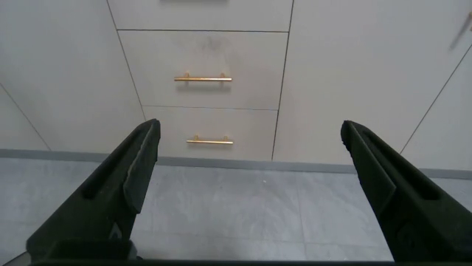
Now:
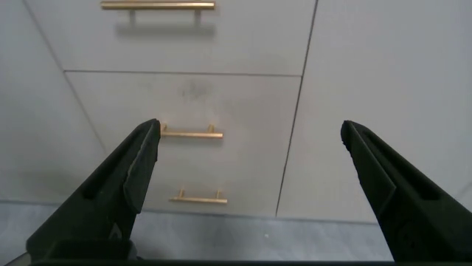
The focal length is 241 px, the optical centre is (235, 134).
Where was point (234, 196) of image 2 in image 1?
[238, 141]
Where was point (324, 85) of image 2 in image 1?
[302, 39]
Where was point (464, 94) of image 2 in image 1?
[398, 45]
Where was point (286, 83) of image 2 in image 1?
[276, 38]
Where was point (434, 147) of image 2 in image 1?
[385, 91]
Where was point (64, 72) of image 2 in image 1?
[117, 30]
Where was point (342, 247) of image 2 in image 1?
[324, 186]
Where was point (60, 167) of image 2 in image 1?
[100, 117]
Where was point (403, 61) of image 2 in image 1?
[354, 20]
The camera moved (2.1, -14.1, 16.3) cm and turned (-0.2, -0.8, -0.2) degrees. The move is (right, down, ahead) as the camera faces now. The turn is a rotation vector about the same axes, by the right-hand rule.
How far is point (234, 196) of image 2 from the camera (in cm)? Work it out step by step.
Match in image 1: (238, 141)
Lens distortion: small
Corrected for the turn = (238, 141) rotated by (0.2, 0.8, 0.2) degrees = (241, 140)
Parallax in y = 140 − 196 = -56 px
Pixels from centre = 140 − 134 = 6 px
Depth = (focal length × move down − pixels from centre × move ahead) ÷ parallax = (241 × (-14.1) − 6 × 16.3) ÷ (-56) = (-3398.1 − 97.8) ÷ (-56) = -3495.9 ÷ (-56) = 62.4 cm
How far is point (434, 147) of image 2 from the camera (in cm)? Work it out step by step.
Match in image 1: (385, 91)
Lens distortion: small
Corrected for the turn = (385, 91) rotated by (0.2, 0.8, 0.2) degrees = (390, 90)
Parallax in y = 90 − 147 = -57 px
Pixels from centre = 90 − 134 = -44 px
Depth = (focal length × move down − pixels from centre × move ahead) ÷ parallax = (241 × (-14.1) − (-44) × 16.3) ÷ (-57) = (-3398.1 − (-717.2)) ÷ (-57) = -2680.9 ÷ (-57) = 47.0 cm
